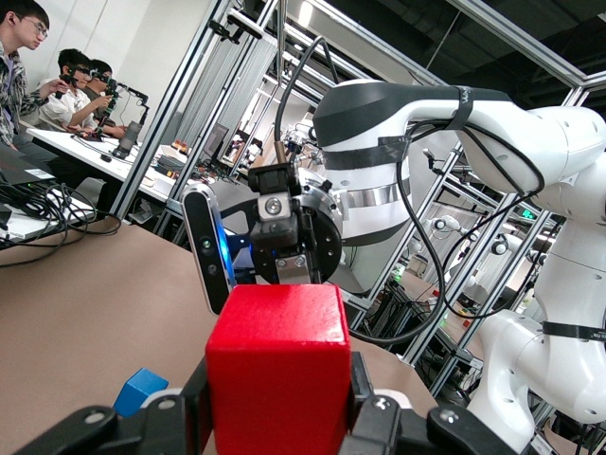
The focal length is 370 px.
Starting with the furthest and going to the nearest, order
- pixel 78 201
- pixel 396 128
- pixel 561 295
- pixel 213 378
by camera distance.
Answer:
pixel 78 201
pixel 561 295
pixel 396 128
pixel 213 378

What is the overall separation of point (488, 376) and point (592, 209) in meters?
0.398

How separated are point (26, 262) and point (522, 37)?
56.04 inches

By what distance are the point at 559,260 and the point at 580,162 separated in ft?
0.627

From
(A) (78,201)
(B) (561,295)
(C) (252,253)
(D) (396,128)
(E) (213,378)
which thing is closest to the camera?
(E) (213,378)

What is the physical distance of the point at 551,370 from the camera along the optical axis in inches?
23.15

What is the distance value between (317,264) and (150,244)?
3.429 ft

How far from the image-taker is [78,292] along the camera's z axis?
757 millimetres

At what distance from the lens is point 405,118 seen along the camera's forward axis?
399 millimetres

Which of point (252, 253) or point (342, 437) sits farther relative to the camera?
point (252, 253)

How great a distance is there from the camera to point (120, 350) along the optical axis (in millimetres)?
662

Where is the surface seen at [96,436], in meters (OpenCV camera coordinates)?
(-0.058, 0.056, 0.100)

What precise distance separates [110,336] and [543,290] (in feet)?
2.526

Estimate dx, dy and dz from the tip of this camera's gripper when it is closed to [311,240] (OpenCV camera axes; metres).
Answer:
(0.015, -0.056, 0.106)

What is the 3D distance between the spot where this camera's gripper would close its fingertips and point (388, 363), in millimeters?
1332

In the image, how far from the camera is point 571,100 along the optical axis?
112.6 centimetres

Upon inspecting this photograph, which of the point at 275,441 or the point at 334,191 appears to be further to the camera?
the point at 334,191

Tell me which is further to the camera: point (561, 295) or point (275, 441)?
point (561, 295)

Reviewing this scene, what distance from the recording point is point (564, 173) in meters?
0.460

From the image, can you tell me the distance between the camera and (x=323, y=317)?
142 mm

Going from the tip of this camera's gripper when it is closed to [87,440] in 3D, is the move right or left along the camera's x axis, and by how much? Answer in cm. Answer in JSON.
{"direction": "left", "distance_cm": 4.8}

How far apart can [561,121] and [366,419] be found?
493mm

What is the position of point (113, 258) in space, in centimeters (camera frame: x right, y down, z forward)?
(-51.4, 7.1, 97.2)

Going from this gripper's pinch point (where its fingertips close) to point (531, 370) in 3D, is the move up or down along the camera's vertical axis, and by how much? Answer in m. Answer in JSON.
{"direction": "down", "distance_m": 0.180}

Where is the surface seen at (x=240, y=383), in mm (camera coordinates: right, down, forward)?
(-23, 53, 127)

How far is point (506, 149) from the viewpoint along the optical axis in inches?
17.36

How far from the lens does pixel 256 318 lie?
0.467 feet
